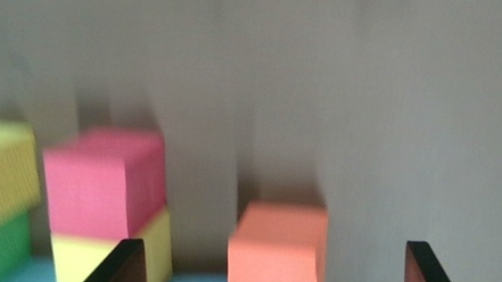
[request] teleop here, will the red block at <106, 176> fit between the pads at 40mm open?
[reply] no
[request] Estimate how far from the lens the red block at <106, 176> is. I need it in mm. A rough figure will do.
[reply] 291
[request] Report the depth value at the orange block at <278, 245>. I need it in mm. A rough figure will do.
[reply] 273
